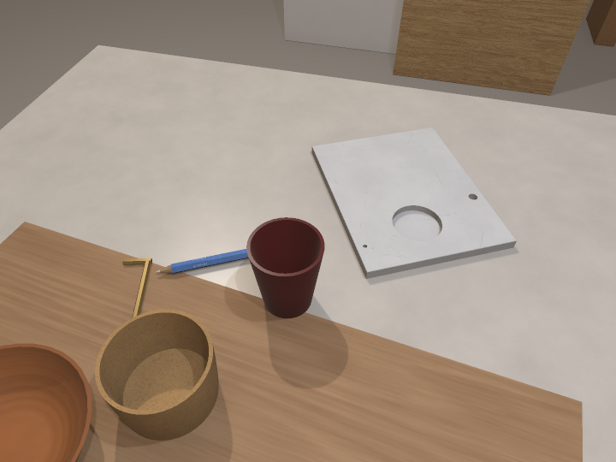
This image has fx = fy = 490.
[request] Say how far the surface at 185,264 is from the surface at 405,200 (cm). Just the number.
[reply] 25.4
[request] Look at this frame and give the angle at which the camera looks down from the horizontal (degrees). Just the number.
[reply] 47
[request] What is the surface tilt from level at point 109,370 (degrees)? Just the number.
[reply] 88
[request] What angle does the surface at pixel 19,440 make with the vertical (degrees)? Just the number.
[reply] 90
